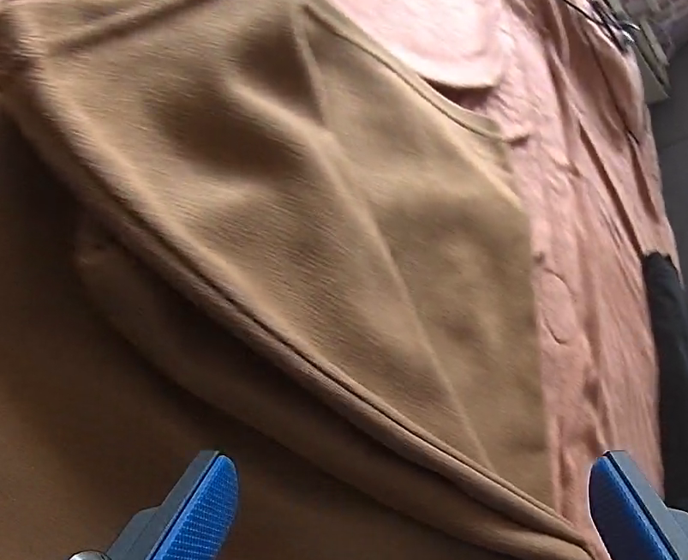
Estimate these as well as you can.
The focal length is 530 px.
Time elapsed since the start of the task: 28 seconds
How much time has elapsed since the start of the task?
The time elapsed since the start of the task is 28 seconds.
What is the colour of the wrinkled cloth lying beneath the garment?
The wrinkled cloth is pink.
Less than 10 centimetres from the camera: is that where the tan garment at (275, 196) is? True or false?
False.
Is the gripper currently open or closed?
The gripper is open.
what's the real distance point (284, 13) to the brown garment at (319, 161)
No need to be exact. Write numbers in words.
Six centimetres.
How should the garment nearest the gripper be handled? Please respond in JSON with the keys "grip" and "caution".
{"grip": "Pinch a raised fold or edge of the fabric gently between the fingers.", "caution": "Lift slowly to avoid stretching the fabric or dragging the cloth beneath it."}
